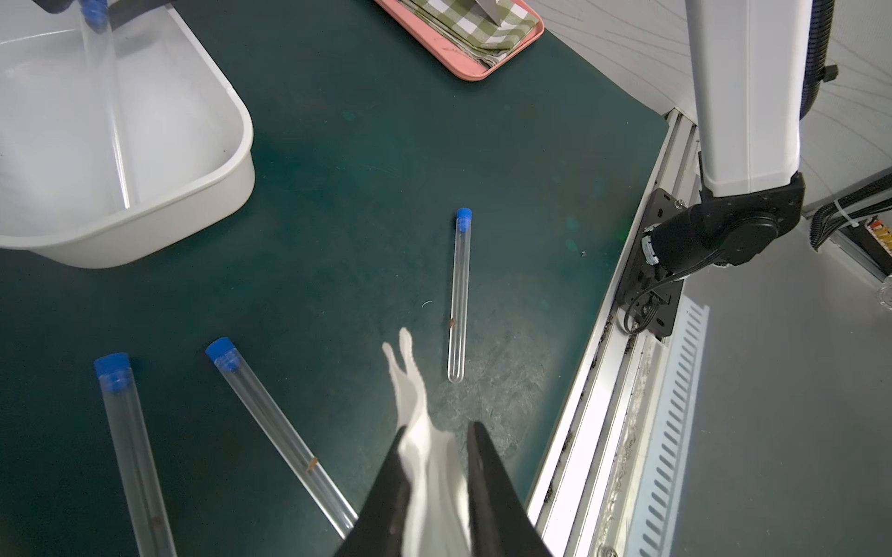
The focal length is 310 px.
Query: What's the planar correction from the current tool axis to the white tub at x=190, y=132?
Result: In the tool frame, pointing the fingers straight at the white tub at x=190, y=132 calls for a shift of 22.4 centimetres left and 6.3 centimetres up.
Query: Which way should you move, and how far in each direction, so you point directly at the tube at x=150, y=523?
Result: Correction is 17.4 centimetres left and 12.5 centimetres down.
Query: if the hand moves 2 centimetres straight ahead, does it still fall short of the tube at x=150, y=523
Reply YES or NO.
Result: YES
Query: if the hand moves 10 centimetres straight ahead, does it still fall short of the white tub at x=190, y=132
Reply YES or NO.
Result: YES
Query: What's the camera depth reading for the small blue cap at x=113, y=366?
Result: Around 20.2 centimetres.
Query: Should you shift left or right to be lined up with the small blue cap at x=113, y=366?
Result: Left for the small blue cap at x=113, y=366.
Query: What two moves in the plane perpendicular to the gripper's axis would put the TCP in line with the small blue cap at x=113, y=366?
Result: It's 21.2 centimetres left and 5.6 centimetres down in the gripper's frame.
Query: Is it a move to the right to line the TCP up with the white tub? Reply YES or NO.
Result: NO
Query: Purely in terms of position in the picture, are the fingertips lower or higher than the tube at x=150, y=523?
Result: In the picture, the fingertips appear higher than the tube at x=150, y=523.
